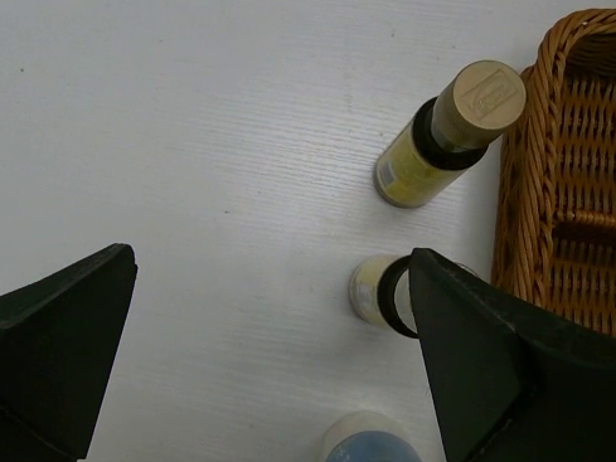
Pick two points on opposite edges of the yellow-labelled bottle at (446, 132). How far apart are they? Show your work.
Actual size ~ 3.5 cm
Edge pixels: (421, 107), (476, 161)
Size in pixels = sqrt((476 - 421)**2 + (161 - 107)**2) = 77 px
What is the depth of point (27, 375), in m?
0.092
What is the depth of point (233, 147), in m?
0.338
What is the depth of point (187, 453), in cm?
30.8
